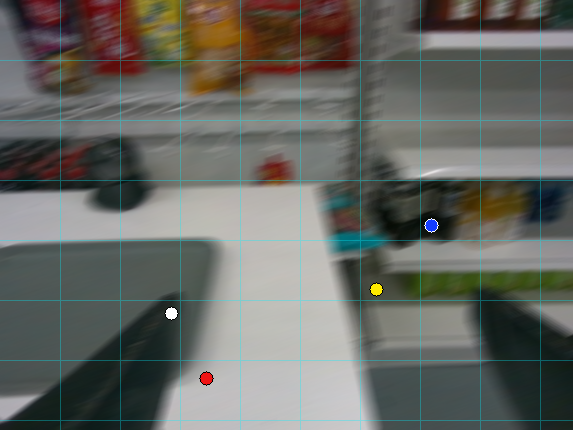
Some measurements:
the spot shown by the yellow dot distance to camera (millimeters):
1312
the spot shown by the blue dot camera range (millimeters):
1122
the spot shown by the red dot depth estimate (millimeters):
365
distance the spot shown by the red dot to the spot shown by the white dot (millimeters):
313
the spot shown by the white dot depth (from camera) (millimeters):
90
